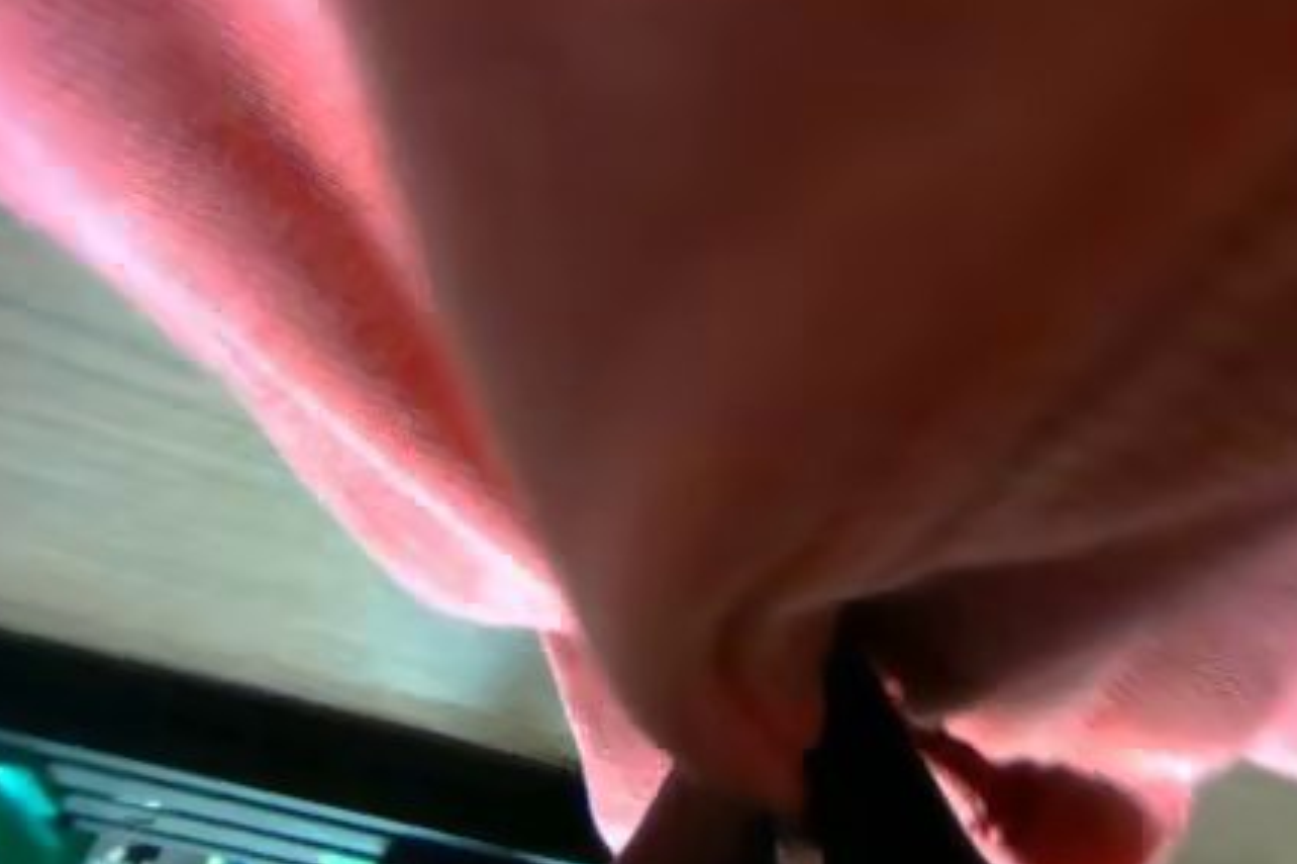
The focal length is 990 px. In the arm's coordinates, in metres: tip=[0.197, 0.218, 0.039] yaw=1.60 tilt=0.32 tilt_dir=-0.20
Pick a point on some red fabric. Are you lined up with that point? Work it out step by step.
Red fabric: at (1116, 295)
Going straight down, the gripper lands at: (826, 348)
Offset right in the image ≈ 0.027 m
Offset up in the image ≈ 0.037 m
Image right, in the arm's axes = (cos(yaw), sin(yaw)) = (cos(1.60), sin(1.60)) = (-0.029, 1.000)
Image up, in the arm's axes = (-sin(yaw), cos(yaw)) = (-1.000, -0.029)
Move = offset right · image right + offset up · image up = 0.027 · (-0.029, 1.000) + 0.037 · (-1.000, -0.029) = (-0.038, 0.026) m
New position = tip + move = (0.197, 0.218) + (-0.038, 0.026) = (0.159, 0.244) m
Length of the move = √((-0.038)² + 0.026²) = 0.046 m
Lined up (within 0.02 m)? 0.046 ≥ 0.02, so no
